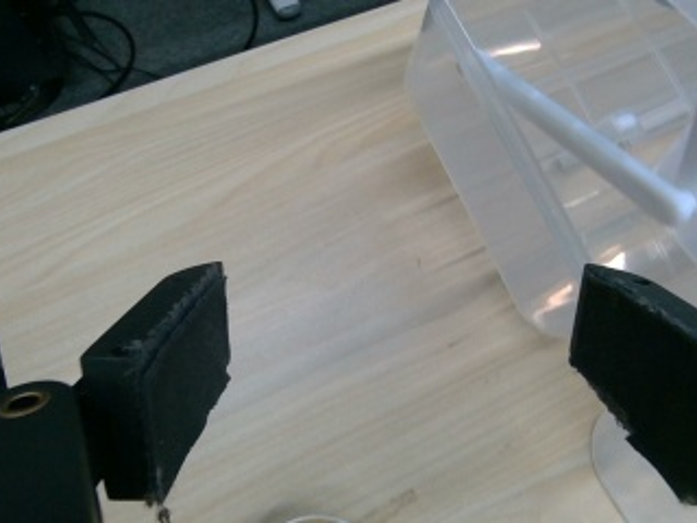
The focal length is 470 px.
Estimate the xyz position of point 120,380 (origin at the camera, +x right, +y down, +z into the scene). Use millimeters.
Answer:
(-31, 16, 64)

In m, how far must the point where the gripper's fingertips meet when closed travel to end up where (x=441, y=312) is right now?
0.163

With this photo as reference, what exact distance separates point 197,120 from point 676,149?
1.076 ft

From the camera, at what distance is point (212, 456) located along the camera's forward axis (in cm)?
23.9

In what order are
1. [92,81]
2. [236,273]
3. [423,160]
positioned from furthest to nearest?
[92,81] → [423,160] → [236,273]

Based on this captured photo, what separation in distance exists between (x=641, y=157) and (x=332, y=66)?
22.5 cm

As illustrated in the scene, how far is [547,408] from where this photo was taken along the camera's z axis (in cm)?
24.9

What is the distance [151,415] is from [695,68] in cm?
43.0

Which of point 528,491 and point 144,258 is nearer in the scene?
point 528,491

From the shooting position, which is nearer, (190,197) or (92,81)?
(190,197)

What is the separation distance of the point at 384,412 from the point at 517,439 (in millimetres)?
70

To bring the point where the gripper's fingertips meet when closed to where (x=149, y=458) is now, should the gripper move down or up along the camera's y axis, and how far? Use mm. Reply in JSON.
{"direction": "down", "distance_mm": 20}

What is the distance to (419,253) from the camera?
28.4 centimetres

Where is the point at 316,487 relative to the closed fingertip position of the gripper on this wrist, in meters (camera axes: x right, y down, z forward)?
(-0.028, 0.104, 0.120)

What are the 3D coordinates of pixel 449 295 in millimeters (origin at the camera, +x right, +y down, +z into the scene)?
(59, 20, 274)

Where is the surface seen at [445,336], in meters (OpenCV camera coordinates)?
(0.054, 0.042, 0.264)

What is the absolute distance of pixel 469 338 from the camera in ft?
0.865

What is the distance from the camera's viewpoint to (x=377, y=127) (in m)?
0.324

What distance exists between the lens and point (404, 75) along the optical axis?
343mm

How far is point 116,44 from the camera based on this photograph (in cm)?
125.4

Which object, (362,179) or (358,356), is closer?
(358,356)

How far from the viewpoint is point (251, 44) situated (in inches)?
49.62

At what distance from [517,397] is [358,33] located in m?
0.282

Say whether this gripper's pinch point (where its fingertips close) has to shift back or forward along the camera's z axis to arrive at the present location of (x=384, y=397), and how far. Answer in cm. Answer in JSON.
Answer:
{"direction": "forward", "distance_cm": 13.7}

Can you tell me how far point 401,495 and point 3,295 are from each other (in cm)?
24.7

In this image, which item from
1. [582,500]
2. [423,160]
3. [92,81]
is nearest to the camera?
[582,500]

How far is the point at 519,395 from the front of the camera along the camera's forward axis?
0.825ft
